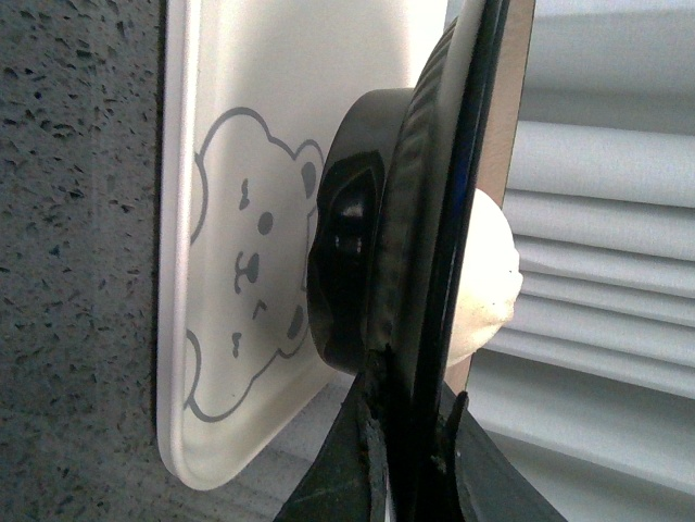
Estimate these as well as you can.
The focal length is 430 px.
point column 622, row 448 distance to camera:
36.2 cm
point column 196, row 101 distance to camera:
10.4 cm
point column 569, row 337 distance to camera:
35.5 cm
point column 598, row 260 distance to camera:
33.4 cm
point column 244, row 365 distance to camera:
16.5 cm
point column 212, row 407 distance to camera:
14.9 cm
